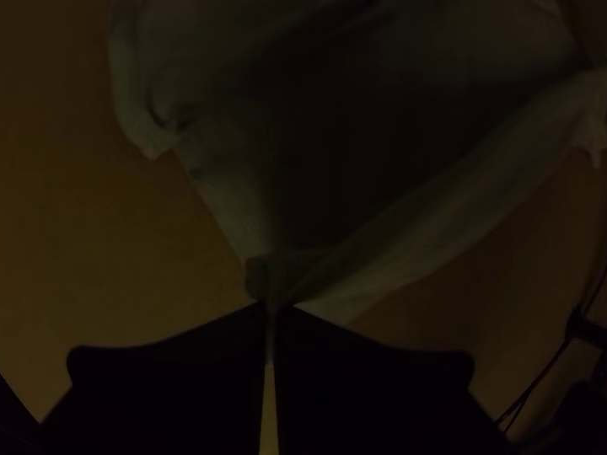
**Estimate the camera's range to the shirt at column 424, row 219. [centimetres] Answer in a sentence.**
The camera sees the shirt at column 424, row 219 at a depth of 16.4 cm.

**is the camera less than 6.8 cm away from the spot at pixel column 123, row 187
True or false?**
false

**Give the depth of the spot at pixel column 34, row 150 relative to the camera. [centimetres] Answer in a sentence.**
From where the picture was taken, the spot at pixel column 34, row 150 is about 13.8 cm away.

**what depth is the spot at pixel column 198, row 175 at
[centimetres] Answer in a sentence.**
The spot at pixel column 198, row 175 has a depth from the camera of 15.4 cm.

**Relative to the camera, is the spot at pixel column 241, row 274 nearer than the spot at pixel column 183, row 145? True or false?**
false

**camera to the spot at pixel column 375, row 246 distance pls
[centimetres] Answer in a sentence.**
The estimated depth of the spot at pixel column 375, row 246 from the camera is 15.9 cm.

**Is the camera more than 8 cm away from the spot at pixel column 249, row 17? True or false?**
true

